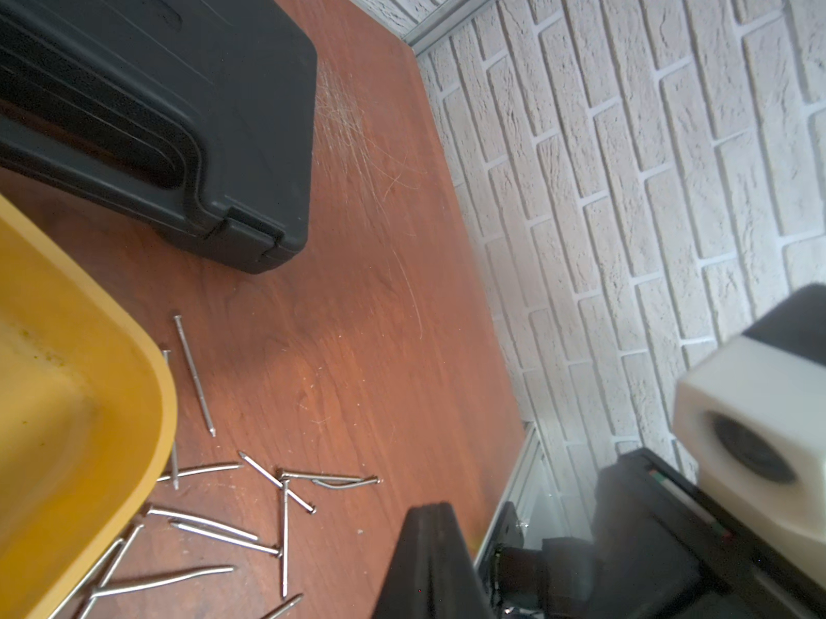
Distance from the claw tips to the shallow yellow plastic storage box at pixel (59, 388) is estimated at 0.19 m.
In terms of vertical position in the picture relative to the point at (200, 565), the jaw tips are further up.
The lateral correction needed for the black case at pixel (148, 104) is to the left.
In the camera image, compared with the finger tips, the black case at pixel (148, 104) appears higher.
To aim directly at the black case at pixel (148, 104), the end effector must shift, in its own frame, up.
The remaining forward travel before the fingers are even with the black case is 0.14 m.
